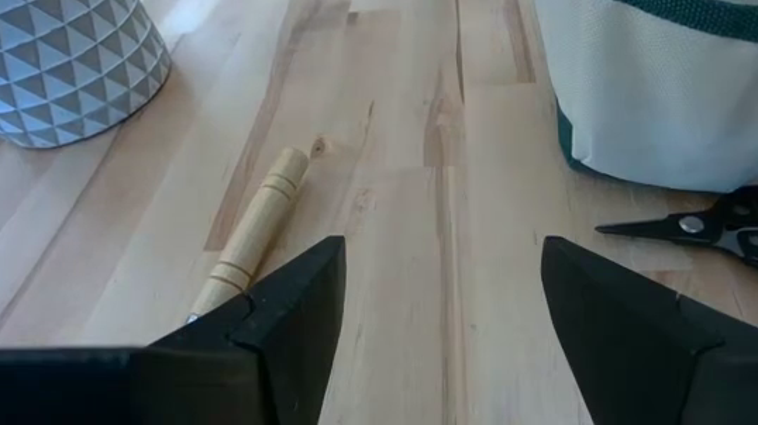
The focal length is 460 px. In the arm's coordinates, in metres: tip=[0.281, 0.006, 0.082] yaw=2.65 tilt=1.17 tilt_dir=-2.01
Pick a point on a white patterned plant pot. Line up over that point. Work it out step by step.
White patterned plant pot: pixel (59, 61)
Where the gripper would land: (463, 390)
Gap right in the image ~ -0.218 m
Gap up in the image ~ 0.176 m
Image right, in the arm's axes = (cos(yaw), sin(yaw)) = (cos(2.65), sin(2.65)) = (-0.882, 0.472)
Image up, in the arm's axes = (-sin(yaw), cos(yaw)) = (-0.472, -0.882)
Move = gap right * image right + gap up * image up = -0.218 * (-0.882, 0.472) + 0.176 * (-0.472, -0.882) = (0.109, -0.258) m
New position = tip + move = (0.281, 0.006) + (0.109, -0.258) = (0.390, -0.252) m
Distance to move = sqrt(0.109**2 + (-0.258)**2) = 0.280 m
Lined up before the move (within 0.02 m)? 0.280 >= 0.02, so no
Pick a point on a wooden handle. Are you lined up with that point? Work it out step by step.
Wooden handle: pixel (233, 275)
Where the gripper would land: (463, 390)
Gap right in the image ~ -0.093 m
Gap up in the image ~ 0.047 m
Image right, in the arm's axes = (cos(yaw), sin(yaw)) = (cos(2.65), sin(2.65)) = (-0.882, 0.472)
Image up, in the arm's axes = (-sin(yaw), cos(yaw)) = (-0.472, -0.882)
Move = gap right * image right + gap up * image up = -0.093 * (-0.882, 0.472) + 0.047 * (-0.472, -0.882) = (0.060, -0.085) m
New position = tip + move = (0.281, 0.006) + (0.060, -0.085) = (0.341, -0.079) m
Distance to move = sqrt(0.060**2 + (-0.085)**2) = 0.104 m
Lined up (within 0.02 m)? 0.104 >= 0.02, so no
